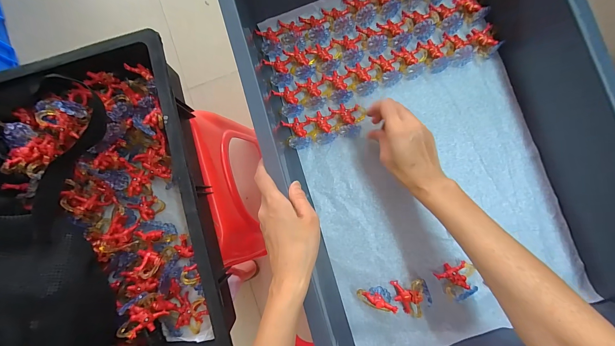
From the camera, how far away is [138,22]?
3.319 feet

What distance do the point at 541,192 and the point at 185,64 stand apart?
1.095 m

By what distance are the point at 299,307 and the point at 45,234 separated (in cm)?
33.6

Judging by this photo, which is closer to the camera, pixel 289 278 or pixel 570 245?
pixel 289 278

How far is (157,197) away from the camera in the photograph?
0.427 m

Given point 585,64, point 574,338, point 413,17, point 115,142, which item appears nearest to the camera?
point 574,338

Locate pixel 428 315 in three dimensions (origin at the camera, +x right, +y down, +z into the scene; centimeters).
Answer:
(18.4, 21.6, 41.4)

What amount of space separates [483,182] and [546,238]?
0.120m

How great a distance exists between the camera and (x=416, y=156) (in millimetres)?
329

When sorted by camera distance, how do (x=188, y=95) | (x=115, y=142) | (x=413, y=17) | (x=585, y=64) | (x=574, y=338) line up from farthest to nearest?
(x=188, y=95) > (x=413, y=17) > (x=115, y=142) > (x=585, y=64) > (x=574, y=338)

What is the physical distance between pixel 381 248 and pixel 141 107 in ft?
1.367

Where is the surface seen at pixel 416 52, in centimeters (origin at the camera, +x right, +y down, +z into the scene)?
(17.7, -19.5, 44.3)

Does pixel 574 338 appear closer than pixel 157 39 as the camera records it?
Yes

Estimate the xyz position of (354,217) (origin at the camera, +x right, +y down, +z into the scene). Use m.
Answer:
(0.074, 0.070, 0.431)

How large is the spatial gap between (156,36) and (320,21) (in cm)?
25.4

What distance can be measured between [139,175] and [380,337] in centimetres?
44.7

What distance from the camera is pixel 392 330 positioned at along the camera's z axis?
0.420 meters

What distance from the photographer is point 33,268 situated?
327 mm

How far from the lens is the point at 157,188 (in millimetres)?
431

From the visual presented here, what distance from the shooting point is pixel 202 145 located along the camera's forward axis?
46.6 cm

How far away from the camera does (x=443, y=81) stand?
442 millimetres

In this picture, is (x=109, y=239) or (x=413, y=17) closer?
(x=109, y=239)

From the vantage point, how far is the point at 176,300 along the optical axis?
41.8 cm
